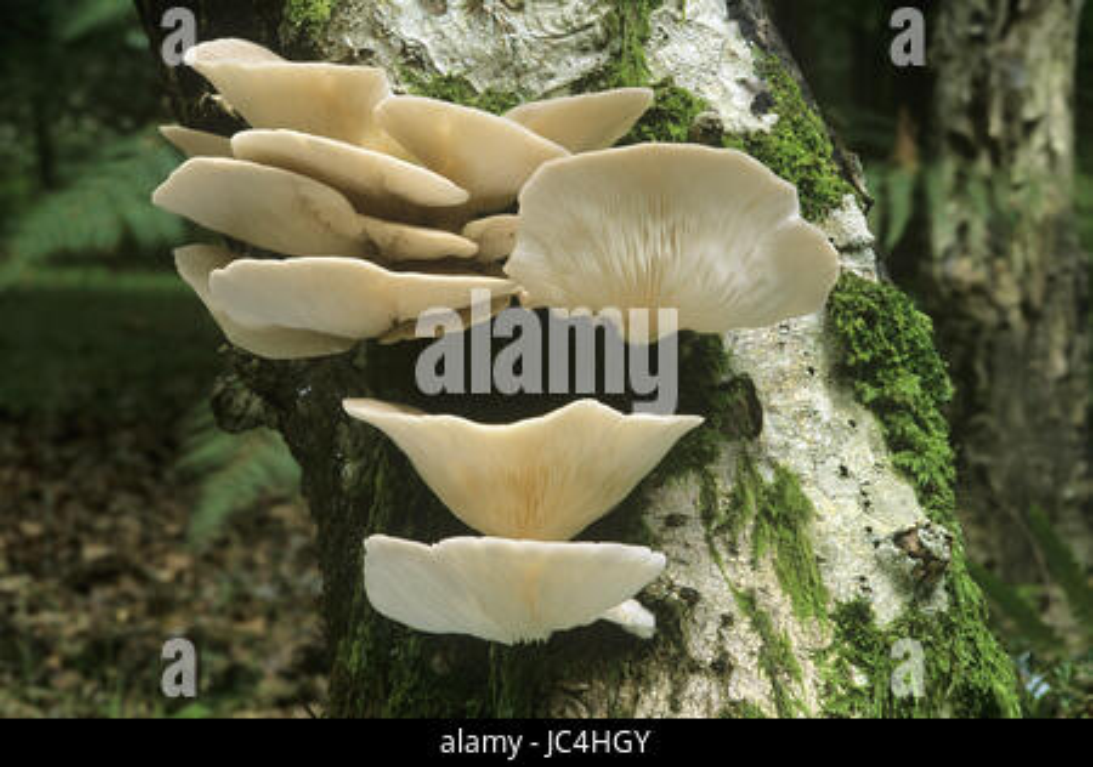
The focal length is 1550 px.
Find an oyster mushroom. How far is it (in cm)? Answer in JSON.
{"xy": [530, 464], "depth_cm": 46.5}
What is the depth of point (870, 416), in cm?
53.2
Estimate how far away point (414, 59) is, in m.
0.56
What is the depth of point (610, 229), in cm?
47.1
